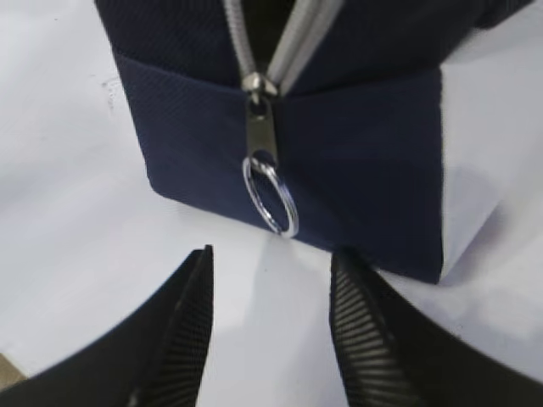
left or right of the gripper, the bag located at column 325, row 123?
right
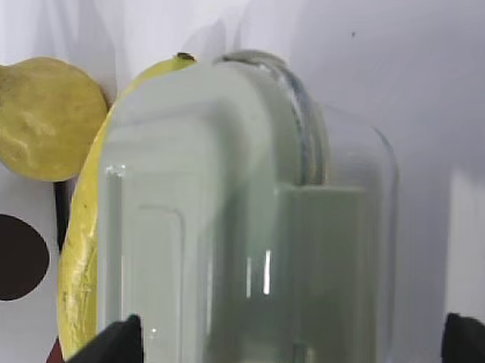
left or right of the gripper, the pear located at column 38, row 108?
left
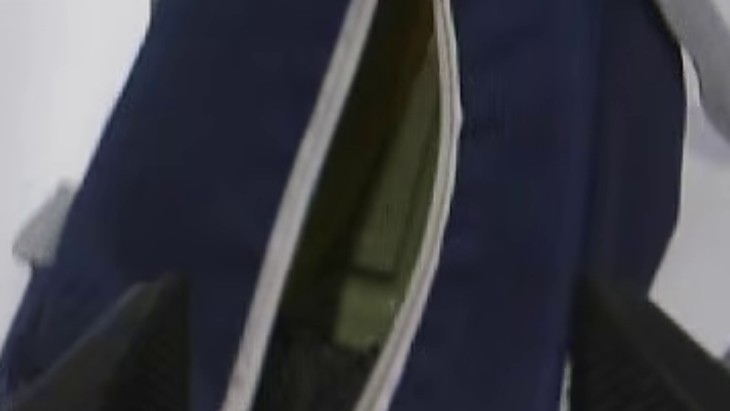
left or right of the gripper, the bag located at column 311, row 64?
left
